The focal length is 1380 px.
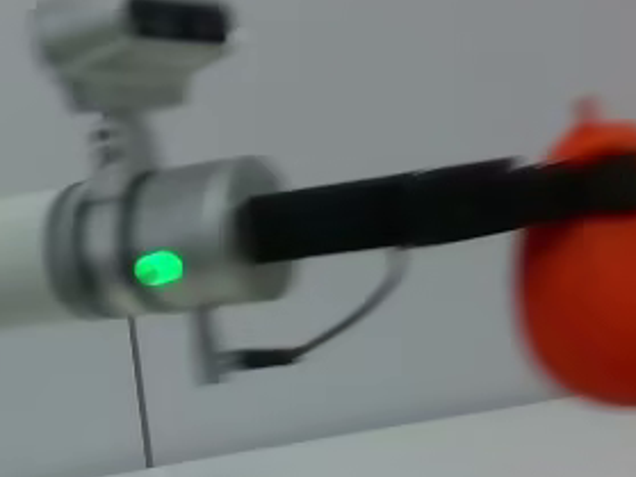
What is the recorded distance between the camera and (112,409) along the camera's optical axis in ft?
2.90

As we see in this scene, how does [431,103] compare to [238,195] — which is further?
[431,103]

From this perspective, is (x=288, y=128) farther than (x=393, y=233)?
Yes

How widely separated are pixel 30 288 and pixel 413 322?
1.418 ft

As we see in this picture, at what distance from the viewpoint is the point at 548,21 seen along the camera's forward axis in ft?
3.13

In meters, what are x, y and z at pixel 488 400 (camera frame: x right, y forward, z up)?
(0.117, 0.965, -0.112)

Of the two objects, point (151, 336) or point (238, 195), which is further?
point (151, 336)

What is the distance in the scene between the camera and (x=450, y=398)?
3.139ft

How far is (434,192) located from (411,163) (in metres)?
0.45

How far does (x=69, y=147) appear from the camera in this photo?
34.07 inches

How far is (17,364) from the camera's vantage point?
860mm

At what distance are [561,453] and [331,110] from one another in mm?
265

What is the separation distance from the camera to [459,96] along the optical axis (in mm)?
942

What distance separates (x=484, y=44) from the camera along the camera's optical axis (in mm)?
943

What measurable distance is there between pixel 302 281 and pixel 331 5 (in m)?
0.18

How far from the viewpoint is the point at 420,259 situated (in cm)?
94.4

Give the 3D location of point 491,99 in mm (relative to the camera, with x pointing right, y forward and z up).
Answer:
(116, 949, 94)

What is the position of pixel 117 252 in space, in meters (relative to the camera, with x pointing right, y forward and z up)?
(-0.078, 0.531, -0.005)

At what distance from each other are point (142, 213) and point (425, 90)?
0.44 m

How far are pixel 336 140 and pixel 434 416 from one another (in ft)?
0.67

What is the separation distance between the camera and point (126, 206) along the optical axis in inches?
21.09
